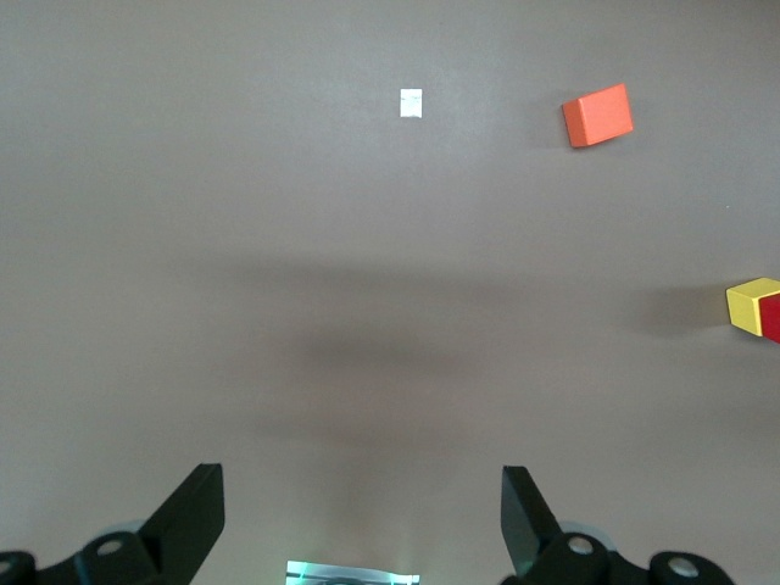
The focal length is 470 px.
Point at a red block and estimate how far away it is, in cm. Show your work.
Pixel: (597, 116)
Edge pixels: (591, 94), (606, 139)
Size in the image = sqrt((606 - 591)^2 + (139 - 94)^2) = 47 px
Physical size ≈ 4.8 cm
Depth = focal length * physical size / size in the image = 470 * 4.8 / 47 = 48.0 cm
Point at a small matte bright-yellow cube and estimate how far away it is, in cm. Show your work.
Pixel: (744, 297)
Edge pixels: (739, 326), (758, 279)
Size in the image = sqrt((758 - 739)^2 + (326 - 279)^2) = 51 px
Physical size ≈ 6.1 cm
Depth = focal length * physical size / size in the image = 470 * 6.1 / 51 = 56.2 cm
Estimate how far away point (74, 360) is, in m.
0.602
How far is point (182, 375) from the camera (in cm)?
60.8
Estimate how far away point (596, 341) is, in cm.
59.8
